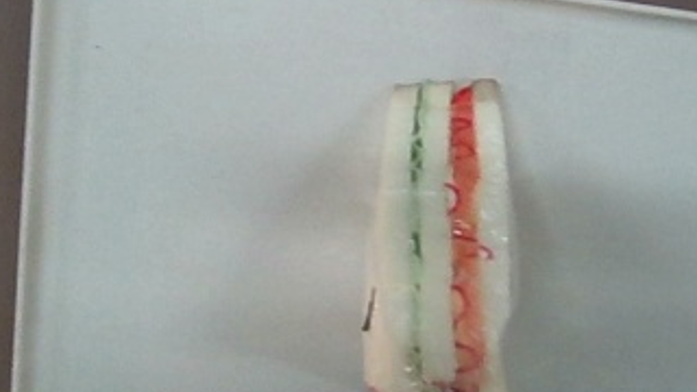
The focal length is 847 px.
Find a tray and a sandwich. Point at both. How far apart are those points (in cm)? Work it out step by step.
Tray: at (196, 188), depth ≈ 38.8 cm
Sandwich: at (440, 264), depth ≈ 33.6 cm
Difference across the image ≈ 11.3 cm
Depth difference = 38.8 - 33.6 = 5.2 cm
Straight-line distance = √(difference across the image² + depth difference²) = √(11.3² + 5.2²) = 12.4 cm
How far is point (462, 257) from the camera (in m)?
0.337
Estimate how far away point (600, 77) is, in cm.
37.7
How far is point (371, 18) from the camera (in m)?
0.373
